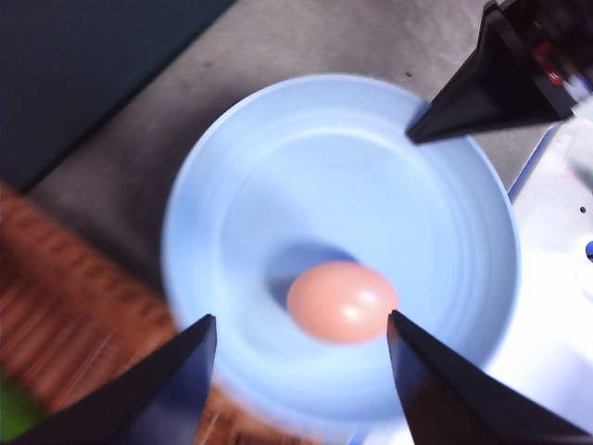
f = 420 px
- Is the width of the egg greater than 3 cm?
(A) No
(B) Yes
- B
- If the egg @ [340, 301] had to go to where the blue plate @ [308, 176] is, what would the move be in the camera's left/right, up/down and forward/back directions?
(A) 1.7 cm left, then 7.0 cm down, then 5.7 cm forward
(B) 1.7 cm left, then 7.0 cm up, then 5.7 cm forward
- B
